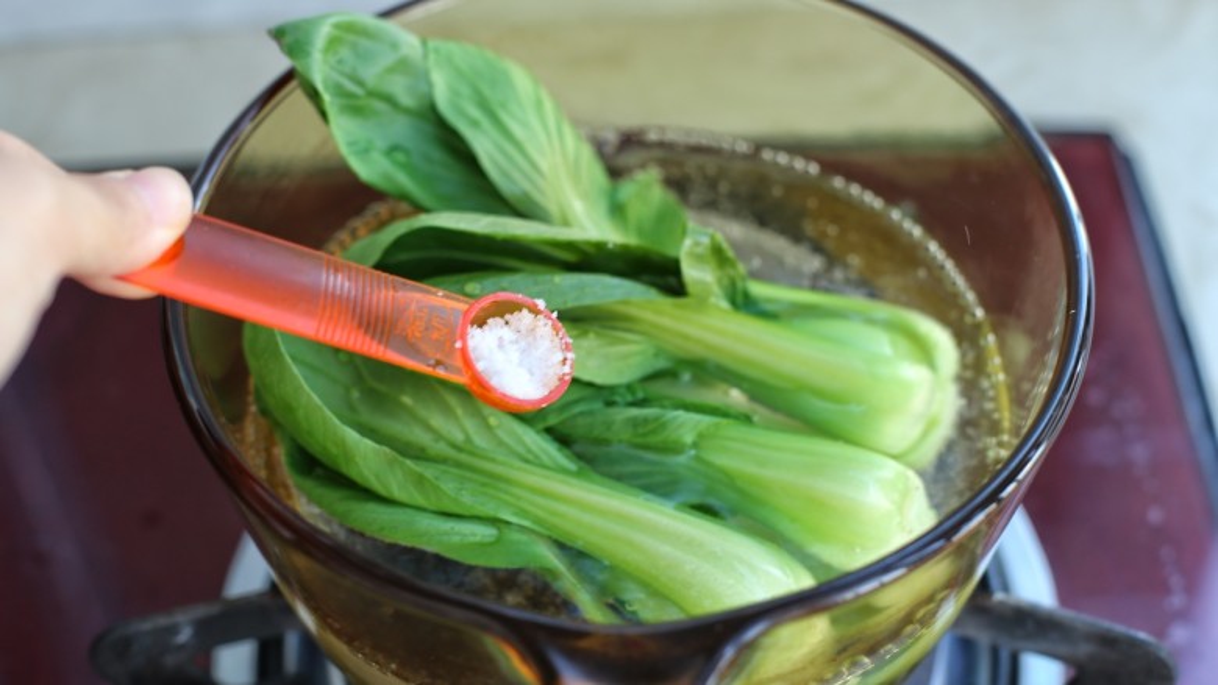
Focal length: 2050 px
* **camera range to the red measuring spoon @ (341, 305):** 0.388 m
